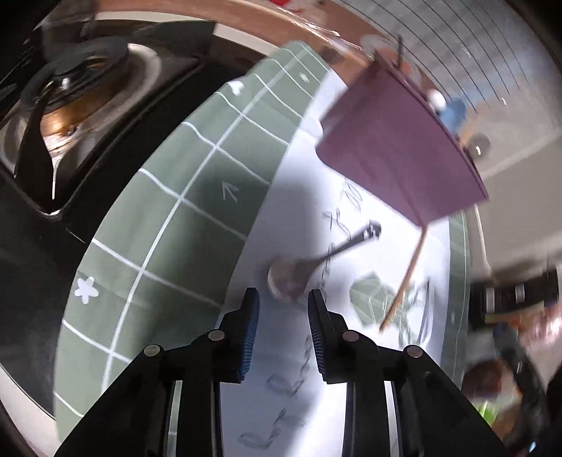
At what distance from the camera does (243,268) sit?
0.421ft

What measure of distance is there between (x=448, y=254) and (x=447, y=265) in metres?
0.021

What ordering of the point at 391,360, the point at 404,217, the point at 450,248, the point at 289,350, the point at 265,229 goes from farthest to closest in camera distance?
1. the point at 450,248
2. the point at 404,217
3. the point at 265,229
4. the point at 289,350
5. the point at 391,360

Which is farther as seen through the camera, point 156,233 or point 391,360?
point 156,233

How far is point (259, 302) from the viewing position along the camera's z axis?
4.72 inches

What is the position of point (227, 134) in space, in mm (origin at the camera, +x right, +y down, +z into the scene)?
(-40, -76, 144)

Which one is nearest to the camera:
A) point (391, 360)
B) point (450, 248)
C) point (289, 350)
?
point (391, 360)

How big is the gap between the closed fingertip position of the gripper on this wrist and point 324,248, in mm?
52

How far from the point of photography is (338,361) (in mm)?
73

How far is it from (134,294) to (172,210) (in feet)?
0.167

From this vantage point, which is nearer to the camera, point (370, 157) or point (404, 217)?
point (370, 157)

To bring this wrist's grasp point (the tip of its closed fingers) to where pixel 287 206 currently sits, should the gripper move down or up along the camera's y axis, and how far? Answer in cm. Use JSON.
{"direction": "up", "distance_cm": 5.7}

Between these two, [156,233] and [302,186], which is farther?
[302,186]

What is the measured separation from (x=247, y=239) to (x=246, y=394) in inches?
3.82

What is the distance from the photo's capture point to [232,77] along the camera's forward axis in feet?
0.554

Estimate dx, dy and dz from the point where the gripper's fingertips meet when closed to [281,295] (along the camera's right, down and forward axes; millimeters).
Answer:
(0, 2, 4)

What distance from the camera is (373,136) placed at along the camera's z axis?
0.480ft

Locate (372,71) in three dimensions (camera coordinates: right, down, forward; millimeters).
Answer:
(71, -130, 121)

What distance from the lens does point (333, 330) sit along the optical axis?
8.9 cm

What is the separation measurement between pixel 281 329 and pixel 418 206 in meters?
0.192

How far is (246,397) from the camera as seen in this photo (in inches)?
4.01

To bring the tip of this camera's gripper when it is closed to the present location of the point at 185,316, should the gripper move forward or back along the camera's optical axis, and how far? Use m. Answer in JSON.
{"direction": "back", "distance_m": 0.031}

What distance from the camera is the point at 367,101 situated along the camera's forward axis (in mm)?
126

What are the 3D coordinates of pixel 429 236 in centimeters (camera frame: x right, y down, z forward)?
(20.4, -0.2, 25.1)

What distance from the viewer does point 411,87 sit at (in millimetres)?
100

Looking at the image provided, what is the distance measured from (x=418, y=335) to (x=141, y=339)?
25.2 centimetres
